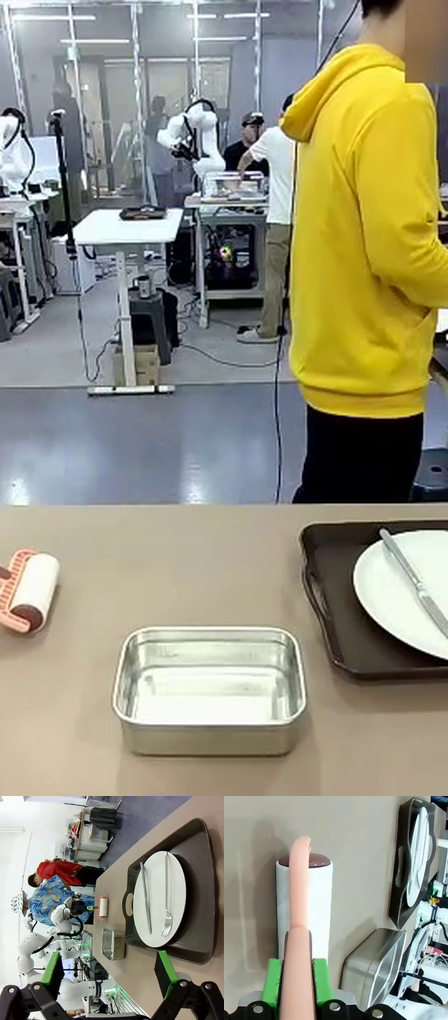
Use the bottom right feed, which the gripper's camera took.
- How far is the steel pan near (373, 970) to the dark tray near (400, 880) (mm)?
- I'd say 253 mm.
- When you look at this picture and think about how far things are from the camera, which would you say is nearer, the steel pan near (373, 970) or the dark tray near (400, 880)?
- The steel pan.
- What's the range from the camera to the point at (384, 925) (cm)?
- 58.3 cm from the camera.
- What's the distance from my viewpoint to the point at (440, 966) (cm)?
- It's about 447.9 cm away.
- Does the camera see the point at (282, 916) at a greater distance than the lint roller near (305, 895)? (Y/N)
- Y
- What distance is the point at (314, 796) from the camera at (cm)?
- 24.1 cm from the camera.
